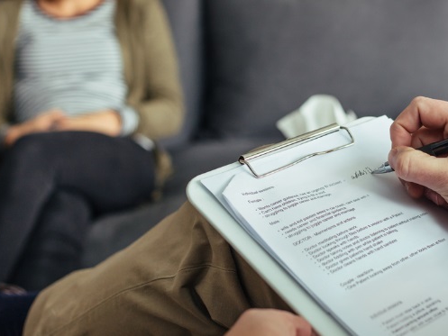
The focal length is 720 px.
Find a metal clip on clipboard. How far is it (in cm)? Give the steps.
Location: (293, 144)
Edges: (239, 162), (350, 131)
Size in pixels = √((350 - 239)² + (162 - 131)²) = 115 px
Physical size ≈ 11.1 cm
Depth = focal length × physical size / size in pixels = 720 × 11.1 / 115 = 69.5 cm
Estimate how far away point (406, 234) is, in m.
0.616
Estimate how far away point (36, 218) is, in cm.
103.5
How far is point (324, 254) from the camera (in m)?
0.584
